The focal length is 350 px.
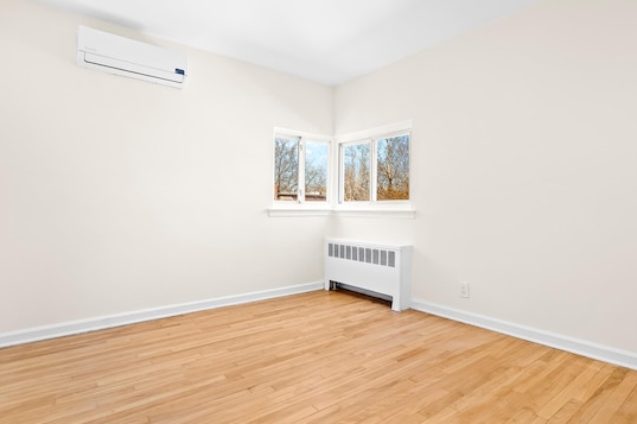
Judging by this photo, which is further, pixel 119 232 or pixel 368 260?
pixel 368 260

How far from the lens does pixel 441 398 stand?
188 centimetres

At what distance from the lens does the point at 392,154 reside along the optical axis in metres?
4.00

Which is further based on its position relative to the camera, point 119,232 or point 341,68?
point 341,68

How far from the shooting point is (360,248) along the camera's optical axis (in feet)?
13.0

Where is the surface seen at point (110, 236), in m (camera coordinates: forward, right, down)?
(3.04, -1.77, 0.21)

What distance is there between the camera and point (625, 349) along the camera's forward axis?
2.28 metres

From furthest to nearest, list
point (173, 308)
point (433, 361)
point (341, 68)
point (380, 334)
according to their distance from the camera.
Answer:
point (341, 68) > point (173, 308) > point (380, 334) > point (433, 361)

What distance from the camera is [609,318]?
7.71ft

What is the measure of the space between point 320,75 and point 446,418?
3.68 m

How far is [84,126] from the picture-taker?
9.45ft

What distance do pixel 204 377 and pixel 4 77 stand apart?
258 centimetres

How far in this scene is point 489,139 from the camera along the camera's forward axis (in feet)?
9.83

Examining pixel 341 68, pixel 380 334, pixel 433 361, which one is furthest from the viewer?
pixel 341 68

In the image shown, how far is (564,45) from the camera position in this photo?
2529mm

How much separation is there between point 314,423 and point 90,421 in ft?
3.44

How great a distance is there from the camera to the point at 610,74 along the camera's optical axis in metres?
2.32

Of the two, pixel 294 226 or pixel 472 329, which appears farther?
pixel 294 226

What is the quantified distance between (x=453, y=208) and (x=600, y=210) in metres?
1.11

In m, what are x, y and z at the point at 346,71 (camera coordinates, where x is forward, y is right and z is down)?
(4.11, 0.34, -1.65)

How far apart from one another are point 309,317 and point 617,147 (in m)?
2.68

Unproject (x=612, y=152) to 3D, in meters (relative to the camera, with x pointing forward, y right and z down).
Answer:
(2.32, 1.96, -0.40)

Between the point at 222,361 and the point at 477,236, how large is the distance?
2287 millimetres
